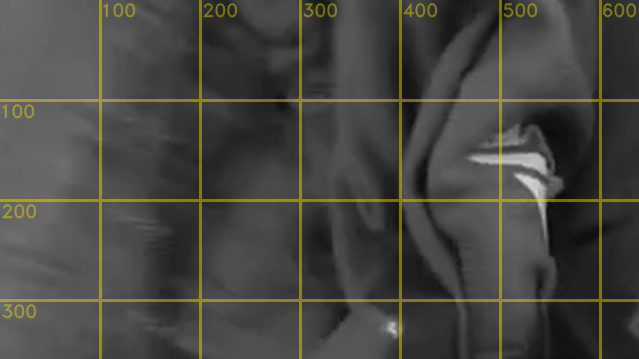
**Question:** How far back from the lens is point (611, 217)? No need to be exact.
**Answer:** 11 centimetres

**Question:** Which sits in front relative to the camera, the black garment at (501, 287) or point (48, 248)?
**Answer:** the black garment at (501, 287)

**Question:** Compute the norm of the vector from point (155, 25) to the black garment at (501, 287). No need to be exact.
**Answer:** 9 centimetres

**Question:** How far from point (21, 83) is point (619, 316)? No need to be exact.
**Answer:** 12 centimetres

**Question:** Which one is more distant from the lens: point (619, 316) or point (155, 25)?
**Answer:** point (155, 25)

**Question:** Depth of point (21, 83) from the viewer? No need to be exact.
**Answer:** 14 centimetres

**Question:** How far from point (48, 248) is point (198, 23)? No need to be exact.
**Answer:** 5 centimetres

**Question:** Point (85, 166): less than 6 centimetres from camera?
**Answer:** no

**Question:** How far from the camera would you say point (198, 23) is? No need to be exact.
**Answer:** 13 centimetres

